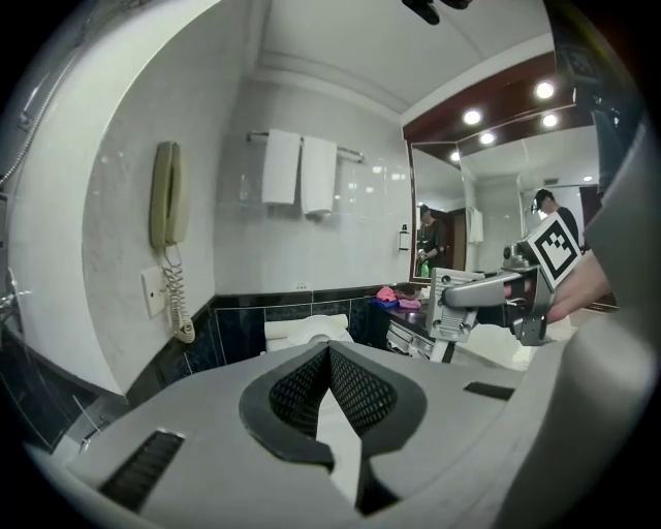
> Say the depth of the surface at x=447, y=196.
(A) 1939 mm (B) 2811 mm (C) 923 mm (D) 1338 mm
C
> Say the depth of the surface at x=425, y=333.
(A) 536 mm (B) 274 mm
A
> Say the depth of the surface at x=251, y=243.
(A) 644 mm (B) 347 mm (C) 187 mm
A
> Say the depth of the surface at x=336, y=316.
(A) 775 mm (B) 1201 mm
A
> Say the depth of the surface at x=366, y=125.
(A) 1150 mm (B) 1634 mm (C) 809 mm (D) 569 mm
C
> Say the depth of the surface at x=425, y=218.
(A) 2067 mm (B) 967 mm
B
